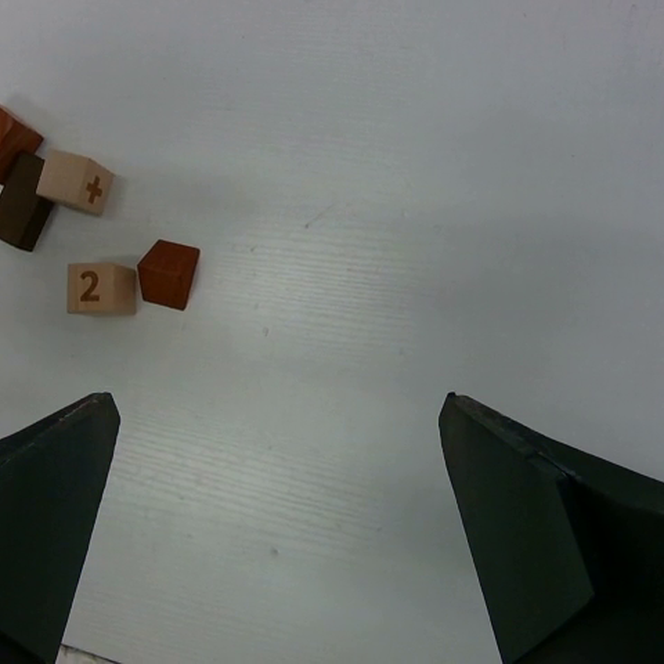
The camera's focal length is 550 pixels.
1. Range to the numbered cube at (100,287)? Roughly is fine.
13 inches
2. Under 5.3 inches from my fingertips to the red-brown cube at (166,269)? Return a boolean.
false
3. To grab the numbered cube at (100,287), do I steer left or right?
left
